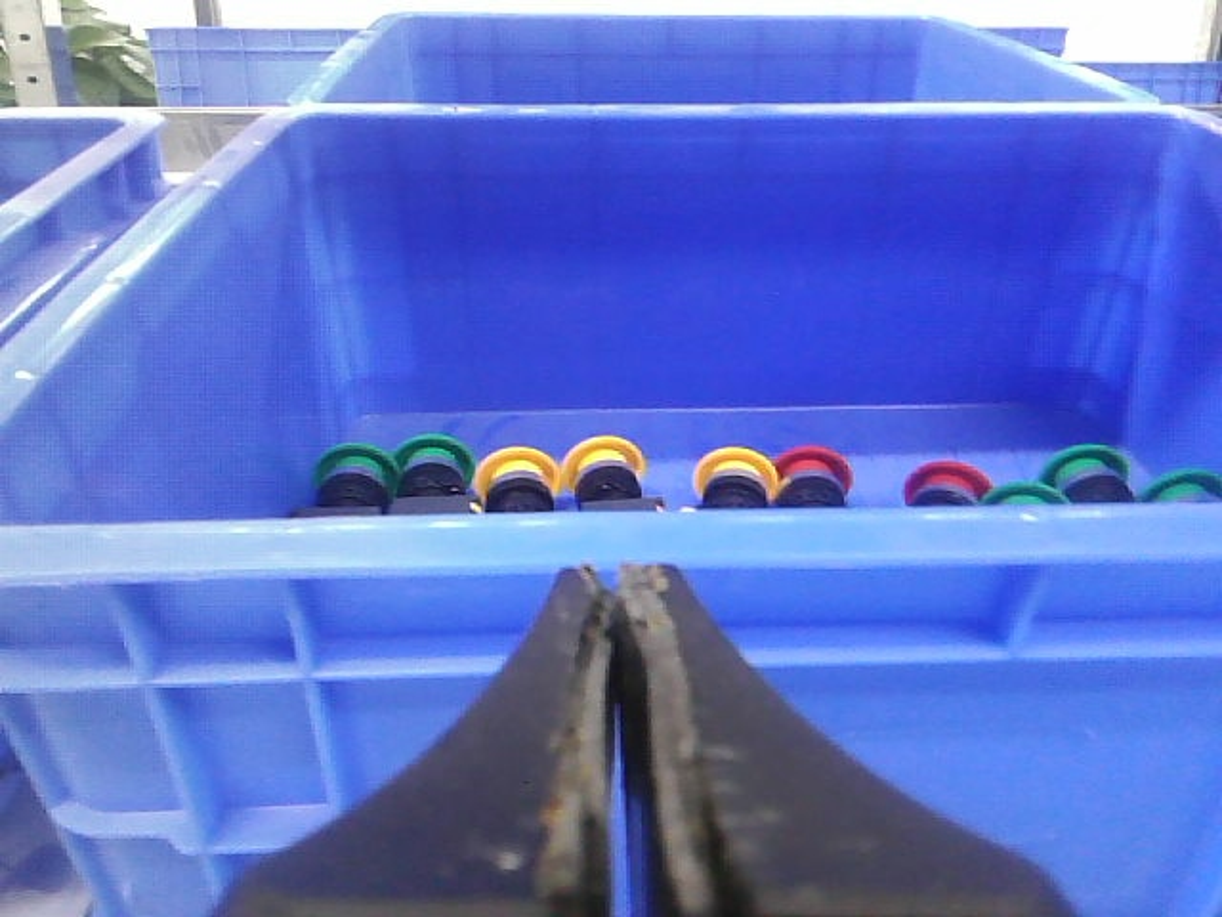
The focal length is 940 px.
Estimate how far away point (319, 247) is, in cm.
43.3
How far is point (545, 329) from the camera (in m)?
0.473
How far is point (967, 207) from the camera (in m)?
0.456
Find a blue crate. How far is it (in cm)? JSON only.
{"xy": [413, 58], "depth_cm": 69.2}
